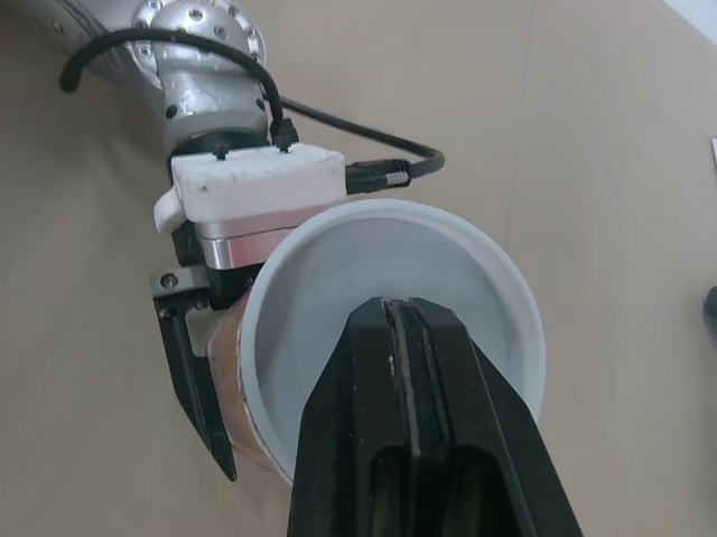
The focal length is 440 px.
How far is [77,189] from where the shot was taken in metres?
0.228

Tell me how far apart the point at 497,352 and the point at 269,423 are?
2.11 inches

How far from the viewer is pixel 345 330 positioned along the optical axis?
81 millimetres

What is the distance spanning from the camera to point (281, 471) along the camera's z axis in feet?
0.284

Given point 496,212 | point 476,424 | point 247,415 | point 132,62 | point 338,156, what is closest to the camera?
point 476,424

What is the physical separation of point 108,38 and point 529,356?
7.87 inches

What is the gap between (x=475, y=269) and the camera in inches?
3.95

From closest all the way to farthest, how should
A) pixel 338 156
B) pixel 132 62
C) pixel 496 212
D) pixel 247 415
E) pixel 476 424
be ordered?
pixel 476 424 → pixel 247 415 → pixel 338 156 → pixel 132 62 → pixel 496 212

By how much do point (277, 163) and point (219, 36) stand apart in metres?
0.103

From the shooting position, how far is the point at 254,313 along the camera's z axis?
0.083 metres

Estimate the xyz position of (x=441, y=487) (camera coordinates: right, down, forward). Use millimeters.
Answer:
(11, 29, 60)

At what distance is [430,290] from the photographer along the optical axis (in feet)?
0.334

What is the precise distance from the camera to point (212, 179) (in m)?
0.121

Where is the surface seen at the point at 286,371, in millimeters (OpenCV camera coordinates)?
(-16, 22, 96)

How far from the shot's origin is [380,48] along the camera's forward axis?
1.102ft

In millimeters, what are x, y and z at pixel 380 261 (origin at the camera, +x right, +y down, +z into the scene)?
(5, -2, 99)

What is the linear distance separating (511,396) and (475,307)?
0.037 m

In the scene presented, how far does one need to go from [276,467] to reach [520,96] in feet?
1.284

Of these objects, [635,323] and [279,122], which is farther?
[635,323]

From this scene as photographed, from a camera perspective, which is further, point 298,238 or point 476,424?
point 298,238

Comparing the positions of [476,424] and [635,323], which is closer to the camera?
[476,424]

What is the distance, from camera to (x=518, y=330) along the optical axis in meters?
0.100
